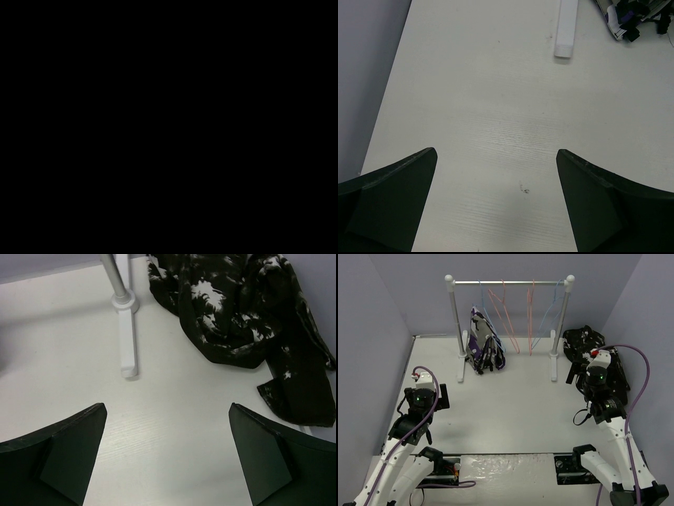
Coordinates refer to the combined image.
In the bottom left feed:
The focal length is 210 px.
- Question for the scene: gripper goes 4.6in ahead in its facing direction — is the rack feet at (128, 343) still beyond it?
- Yes.
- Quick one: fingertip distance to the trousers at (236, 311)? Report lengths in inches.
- Looks like 13.9in.
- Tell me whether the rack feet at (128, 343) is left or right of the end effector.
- The answer is left.
